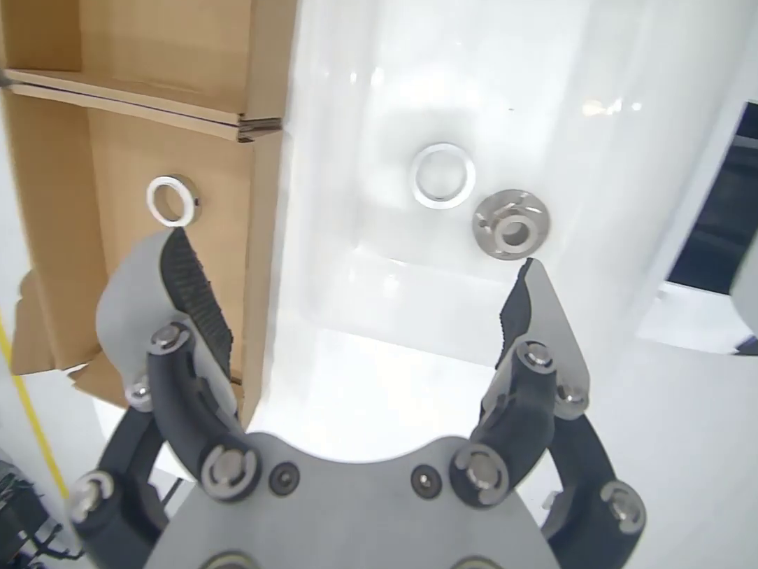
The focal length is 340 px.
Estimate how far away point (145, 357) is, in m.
0.080
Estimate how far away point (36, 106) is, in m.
0.270
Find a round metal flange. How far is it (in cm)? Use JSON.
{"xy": [510, 225], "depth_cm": 24.2}
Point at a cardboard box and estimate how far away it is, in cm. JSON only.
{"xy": [128, 11], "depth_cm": 26.4}
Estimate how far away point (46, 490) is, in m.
2.323
